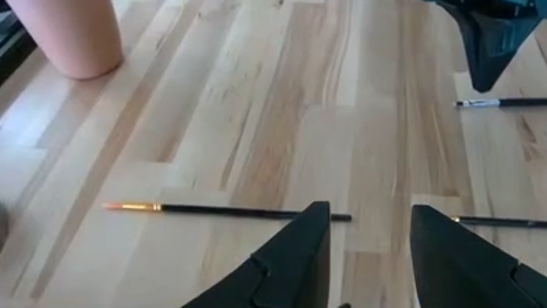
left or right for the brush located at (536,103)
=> Right
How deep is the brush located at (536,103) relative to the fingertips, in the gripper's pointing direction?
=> 27.4 cm
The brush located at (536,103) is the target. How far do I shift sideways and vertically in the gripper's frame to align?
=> Right by 16.3 cm, then down by 3.3 cm
